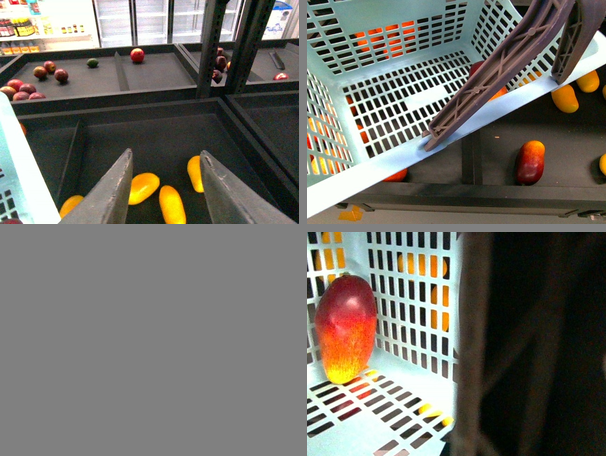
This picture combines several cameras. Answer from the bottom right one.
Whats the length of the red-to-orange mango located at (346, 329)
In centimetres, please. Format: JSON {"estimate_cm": 11.5}
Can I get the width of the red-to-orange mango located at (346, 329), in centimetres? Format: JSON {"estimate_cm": 5.9}
